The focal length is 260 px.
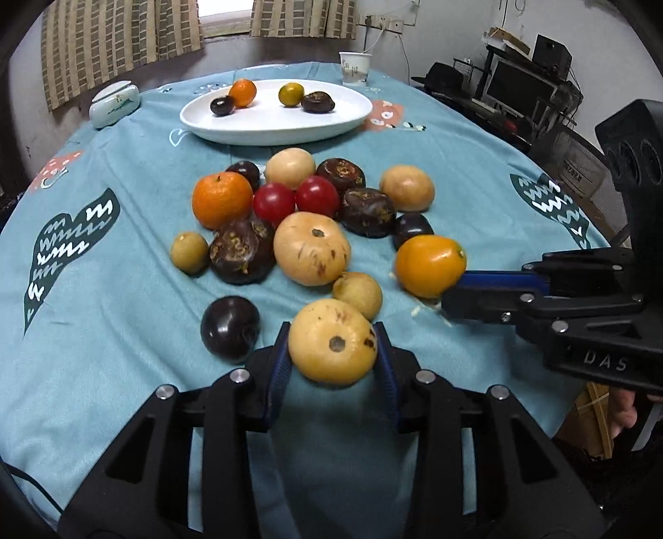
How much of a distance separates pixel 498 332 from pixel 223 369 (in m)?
0.156

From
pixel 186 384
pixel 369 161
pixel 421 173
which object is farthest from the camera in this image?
pixel 369 161

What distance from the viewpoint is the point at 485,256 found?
0.172 metres

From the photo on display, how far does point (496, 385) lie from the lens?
65 mm

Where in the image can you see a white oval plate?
[273, 124]

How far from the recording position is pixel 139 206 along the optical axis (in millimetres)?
176

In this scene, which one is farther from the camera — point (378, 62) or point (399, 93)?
point (378, 62)

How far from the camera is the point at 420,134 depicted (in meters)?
0.292

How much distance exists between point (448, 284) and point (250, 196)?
13.8 centimetres

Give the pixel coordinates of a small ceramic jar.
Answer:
[113,103]

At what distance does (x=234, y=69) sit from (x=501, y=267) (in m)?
1.267

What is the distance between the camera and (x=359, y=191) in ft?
0.580

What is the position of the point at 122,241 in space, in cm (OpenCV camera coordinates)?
(-16.6, -1.7, 15.1)

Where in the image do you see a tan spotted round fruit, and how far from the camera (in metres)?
(332, 340), 0.093 metres

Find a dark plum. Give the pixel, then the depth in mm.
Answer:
(230, 327), 106 mm

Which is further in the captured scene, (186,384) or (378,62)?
(378,62)

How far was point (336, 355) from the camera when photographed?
9.1 cm

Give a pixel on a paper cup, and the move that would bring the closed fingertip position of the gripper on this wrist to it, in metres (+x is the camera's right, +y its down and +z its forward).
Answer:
[354, 69], offset (0.050, -0.445, 0.292)

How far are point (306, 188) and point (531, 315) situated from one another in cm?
14.9

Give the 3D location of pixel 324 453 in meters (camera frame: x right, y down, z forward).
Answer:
(-0.003, 0.080, 0.085)

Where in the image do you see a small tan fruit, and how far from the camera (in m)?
[357, 293], 0.122 m

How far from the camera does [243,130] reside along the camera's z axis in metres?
0.201

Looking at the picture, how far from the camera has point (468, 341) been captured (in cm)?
12.2
